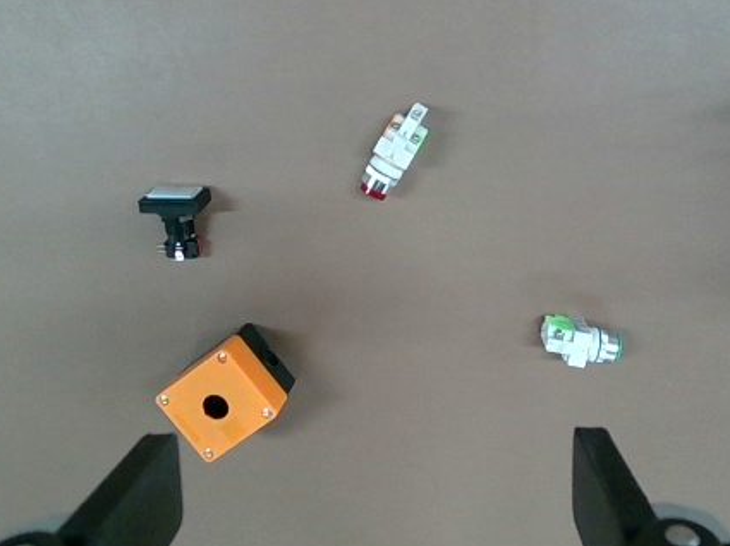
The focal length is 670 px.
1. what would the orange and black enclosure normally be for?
Housing a push button or switch
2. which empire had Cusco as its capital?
The Inca Empire
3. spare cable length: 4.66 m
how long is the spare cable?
4.66 m
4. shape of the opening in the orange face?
It's a round hole.
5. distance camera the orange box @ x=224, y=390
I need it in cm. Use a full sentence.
The orange box @ x=224, y=390 sits 53.4cm from the camera.
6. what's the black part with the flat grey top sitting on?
It's lying on the plain grey-brown surface.
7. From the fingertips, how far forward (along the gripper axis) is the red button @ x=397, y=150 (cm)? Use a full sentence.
The along-axis distance from the fingertips to the red button @ x=397, y=150 works out to 36.5cm.
